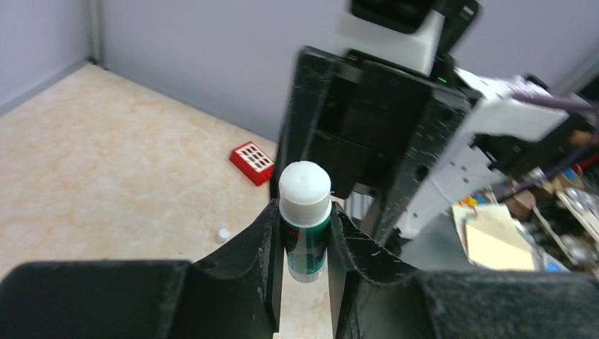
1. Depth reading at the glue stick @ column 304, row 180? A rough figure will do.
The depth is 11 cm.
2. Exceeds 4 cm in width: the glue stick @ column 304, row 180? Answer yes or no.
No.
